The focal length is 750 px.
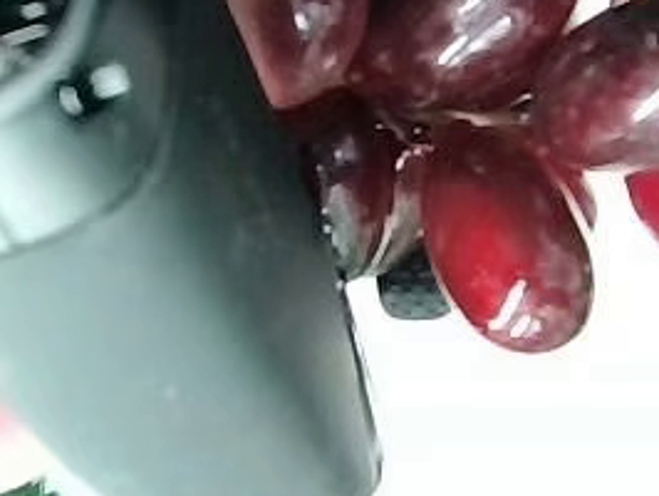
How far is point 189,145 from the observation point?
6.1cm

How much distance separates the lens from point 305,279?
0.267 ft

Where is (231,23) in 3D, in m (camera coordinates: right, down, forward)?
(-0.009, -0.021, 0.066)

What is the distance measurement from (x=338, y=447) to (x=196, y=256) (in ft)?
0.135

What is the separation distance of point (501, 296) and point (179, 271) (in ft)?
0.168

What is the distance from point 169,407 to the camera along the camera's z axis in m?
0.075

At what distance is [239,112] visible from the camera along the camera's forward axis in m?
0.068

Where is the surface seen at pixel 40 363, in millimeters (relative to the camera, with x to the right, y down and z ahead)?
(-26, 10, 67)

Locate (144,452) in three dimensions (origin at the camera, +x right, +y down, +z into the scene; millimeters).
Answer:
(-19, 21, 78)

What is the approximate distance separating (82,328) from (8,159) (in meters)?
0.019

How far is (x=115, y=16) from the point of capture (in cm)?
5.4

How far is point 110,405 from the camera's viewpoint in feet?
0.236

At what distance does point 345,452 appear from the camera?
98 mm

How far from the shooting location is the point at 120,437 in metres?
0.076

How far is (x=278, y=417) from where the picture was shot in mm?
84
